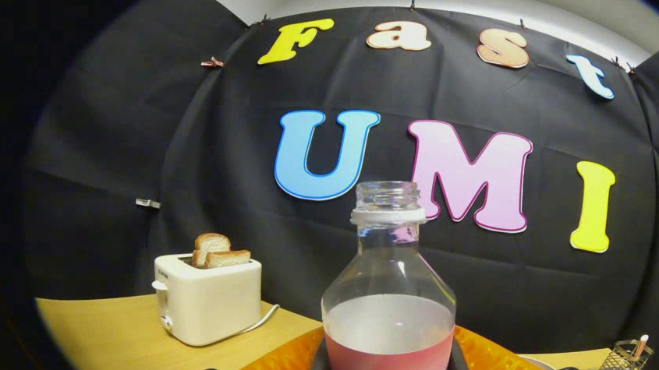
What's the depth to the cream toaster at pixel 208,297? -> 0.370 m
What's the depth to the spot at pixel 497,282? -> 0.465 m
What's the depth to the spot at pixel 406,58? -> 0.739 m
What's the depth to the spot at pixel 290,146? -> 0.813 m
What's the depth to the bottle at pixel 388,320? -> 0.082 m
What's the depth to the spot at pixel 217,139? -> 0.999 m
